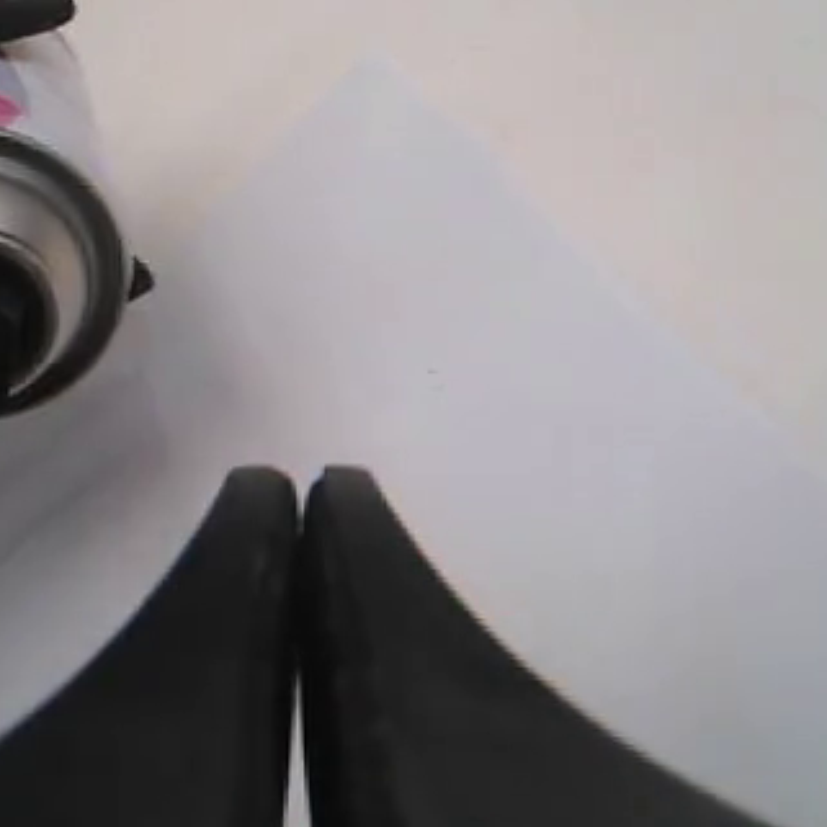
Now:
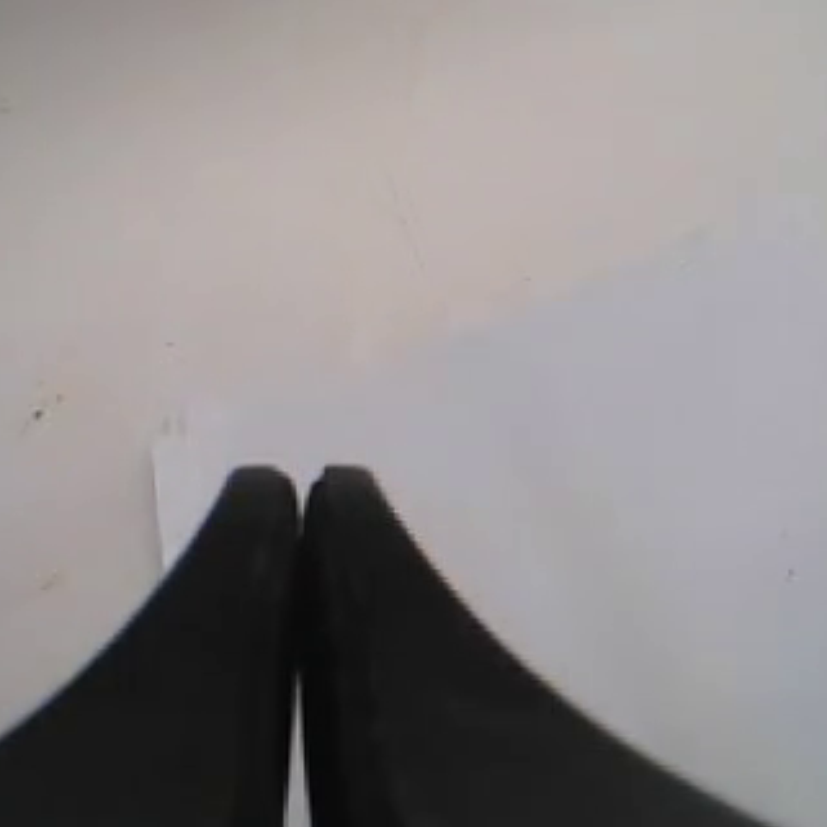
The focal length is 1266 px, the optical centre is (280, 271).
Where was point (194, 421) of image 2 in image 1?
out of view
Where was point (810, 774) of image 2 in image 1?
[467, 542]
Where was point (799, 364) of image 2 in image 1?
[402, 190]
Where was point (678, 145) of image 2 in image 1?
[279, 44]
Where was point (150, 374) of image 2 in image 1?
out of view
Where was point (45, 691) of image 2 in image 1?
out of view
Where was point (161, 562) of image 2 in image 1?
out of view
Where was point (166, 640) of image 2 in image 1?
on the gripper
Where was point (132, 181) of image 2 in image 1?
out of view
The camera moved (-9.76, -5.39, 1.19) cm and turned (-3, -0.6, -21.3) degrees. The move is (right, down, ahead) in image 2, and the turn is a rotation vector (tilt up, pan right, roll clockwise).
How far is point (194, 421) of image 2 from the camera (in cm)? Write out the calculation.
In image 1: out of view, so can't triangulate
Depth by eye ≈ 42.6 cm
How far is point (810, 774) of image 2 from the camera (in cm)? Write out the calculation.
In image 1: (467, 542)
Lens distortion: small
Without the rotation = (467, 542) rotated by (3, 0.6, 21.3) degrees = (380, 526)
Disparity in x = 380 - 810 = -430 px
Pixels from centre = 380 - 280 = 100 px
Depth = (focal length * move right - pixels from centre * move ahead) / disparity = (1266 * (-9.76) - 100 * 1.19) / (-430) = (-12356.16 - 119) / (-430) = -12475.16 / (-430) = 29.0 cm
